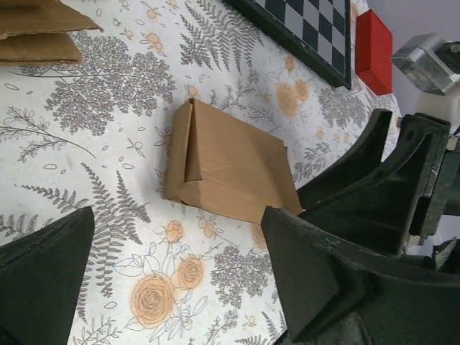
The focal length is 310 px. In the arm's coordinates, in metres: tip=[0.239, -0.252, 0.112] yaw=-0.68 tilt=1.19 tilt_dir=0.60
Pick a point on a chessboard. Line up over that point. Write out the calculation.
Chessboard: at (306, 24)
Going straight down, the gripper lands at: (100, 224)
Error right in the image ≈ 0.254 m
Error up in the image ≈ 0.272 m
Image right, in the arm's axes = (cos(yaw), sin(yaw)) = (cos(-0.68), sin(-0.68)) = (0.778, -0.629)
Image up, in the arm's axes = (-sin(yaw), cos(yaw)) = (0.629, 0.778)
Move = error right × image right + error up × image up = 0.254 × (0.778, -0.629) + 0.272 × (0.629, 0.778) = (0.369, 0.052) m
Target = tip + move = (0.239, -0.252) + (0.369, 0.052) = (0.608, -0.200) m
Distance to move = √(0.369² + 0.052²) = 0.373 m
Already lined up (within 0.02 m)? 0.373 ≥ 0.02, so no
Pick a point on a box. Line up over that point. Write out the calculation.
Box: at (228, 172)
Going straight down, the gripper lands at: (100, 224)
Error right in the image ≈ 0.085 m
Error up in the image ≈ 0.043 m
Image right, in the arm's axes = (cos(yaw), sin(yaw)) = (cos(-0.68), sin(-0.68)) = (0.778, -0.629)
Image up, in the arm's axes = (-sin(yaw), cos(yaw)) = (0.629, 0.778)
Move = error right × image right + error up × image up = 0.085 × (0.778, -0.629) + 0.043 × (0.629, 0.778) = (0.093, -0.020) m
Target = tip + move = (0.239, -0.252) + (0.093, -0.020) = (0.332, -0.272) m
Distance to move = √(0.093² + (-0.020)²) = 0.095 m
Already lined up (within 0.02 m)? 0.095 ≥ 0.02, so no
